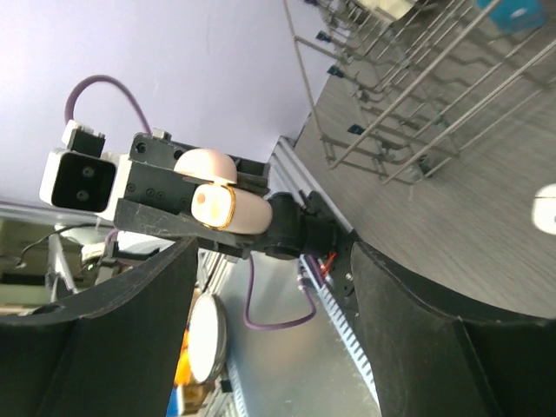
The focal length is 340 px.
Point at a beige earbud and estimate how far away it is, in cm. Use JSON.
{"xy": [228, 208], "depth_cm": 16.5}
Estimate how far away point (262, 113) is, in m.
0.724
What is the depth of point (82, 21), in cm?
52.9
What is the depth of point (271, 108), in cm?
72.3
